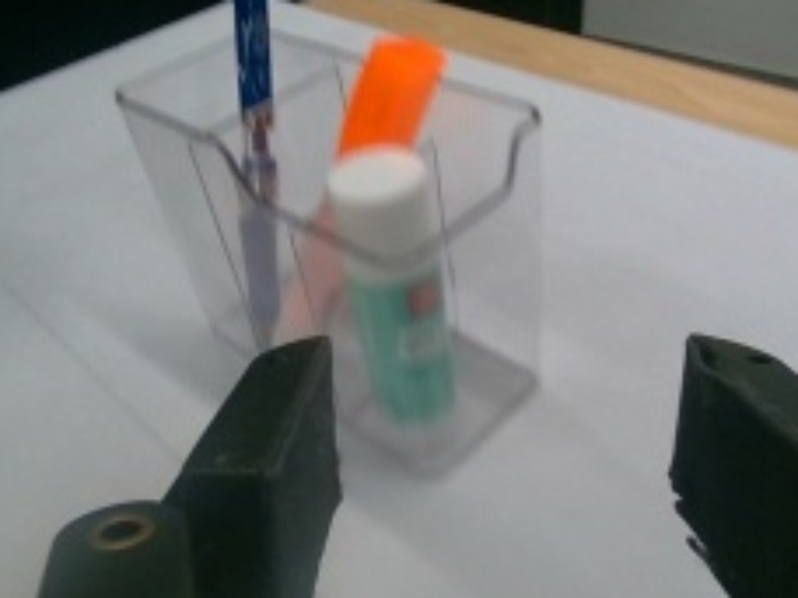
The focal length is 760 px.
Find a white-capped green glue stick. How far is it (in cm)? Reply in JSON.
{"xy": [393, 278], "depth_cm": 18.3}
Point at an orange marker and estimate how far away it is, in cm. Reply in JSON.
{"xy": [390, 99], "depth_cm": 21.3}
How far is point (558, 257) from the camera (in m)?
0.319
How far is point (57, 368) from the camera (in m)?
0.299
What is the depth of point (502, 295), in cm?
22.2
